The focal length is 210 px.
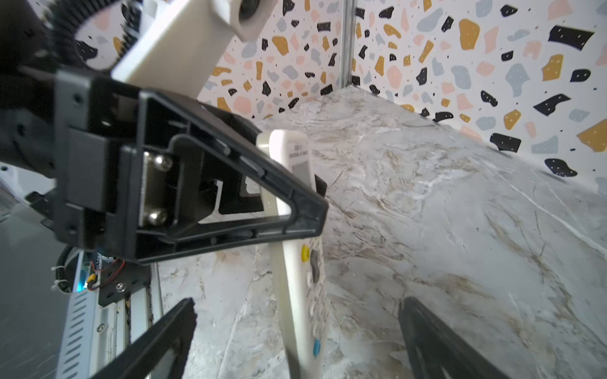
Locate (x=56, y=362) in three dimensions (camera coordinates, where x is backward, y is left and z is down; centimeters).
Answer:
(-28.3, 32.1, 21.9)

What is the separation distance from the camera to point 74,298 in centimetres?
34.0

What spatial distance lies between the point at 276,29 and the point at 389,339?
0.734 metres

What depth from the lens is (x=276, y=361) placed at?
0.263 meters

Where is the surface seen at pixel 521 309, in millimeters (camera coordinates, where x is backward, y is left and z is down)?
(-275, -288, 148)

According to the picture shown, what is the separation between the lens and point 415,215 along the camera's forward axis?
0.385 m

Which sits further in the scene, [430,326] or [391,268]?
[391,268]

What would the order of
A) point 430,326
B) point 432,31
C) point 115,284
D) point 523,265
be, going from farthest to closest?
point 432,31 > point 115,284 > point 523,265 > point 430,326

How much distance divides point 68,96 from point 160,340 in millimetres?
84

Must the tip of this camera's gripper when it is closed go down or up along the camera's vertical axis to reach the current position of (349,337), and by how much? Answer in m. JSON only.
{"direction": "down", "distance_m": 0.129}

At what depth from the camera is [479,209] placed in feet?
1.251

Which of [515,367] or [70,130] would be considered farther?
[515,367]

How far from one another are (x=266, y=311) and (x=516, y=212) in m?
0.448

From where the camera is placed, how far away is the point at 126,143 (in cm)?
8.1

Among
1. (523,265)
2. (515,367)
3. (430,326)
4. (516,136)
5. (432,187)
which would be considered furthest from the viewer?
(516,136)

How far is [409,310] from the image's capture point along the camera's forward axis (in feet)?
0.286

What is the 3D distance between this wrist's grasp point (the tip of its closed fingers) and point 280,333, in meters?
0.230

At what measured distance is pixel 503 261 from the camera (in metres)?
0.317

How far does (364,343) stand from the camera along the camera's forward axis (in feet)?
0.873

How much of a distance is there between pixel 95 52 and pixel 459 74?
0.843 metres

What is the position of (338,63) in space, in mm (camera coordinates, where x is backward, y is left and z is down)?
(-791, -148, -431)

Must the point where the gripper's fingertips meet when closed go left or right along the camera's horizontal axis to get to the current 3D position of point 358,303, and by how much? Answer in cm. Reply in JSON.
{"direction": "right", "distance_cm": 8.4}

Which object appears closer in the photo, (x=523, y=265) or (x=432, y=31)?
(x=523, y=265)

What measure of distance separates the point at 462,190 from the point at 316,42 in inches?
23.74

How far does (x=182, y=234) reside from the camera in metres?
0.089

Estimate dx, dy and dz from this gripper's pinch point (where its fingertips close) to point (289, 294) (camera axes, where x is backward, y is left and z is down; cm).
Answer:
(-0.9, 0.3, -0.2)

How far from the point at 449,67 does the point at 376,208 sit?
16.25 inches
